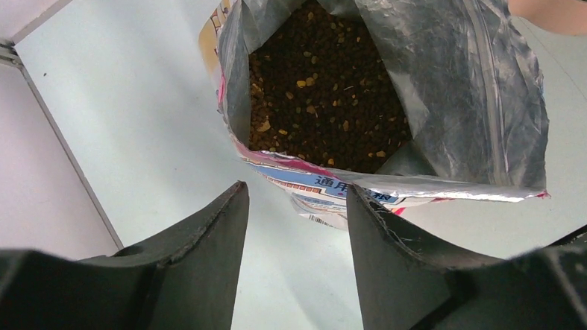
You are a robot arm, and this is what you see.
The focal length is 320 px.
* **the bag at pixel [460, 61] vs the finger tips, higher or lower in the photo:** higher
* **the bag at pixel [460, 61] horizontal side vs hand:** right
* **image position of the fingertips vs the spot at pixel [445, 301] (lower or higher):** higher
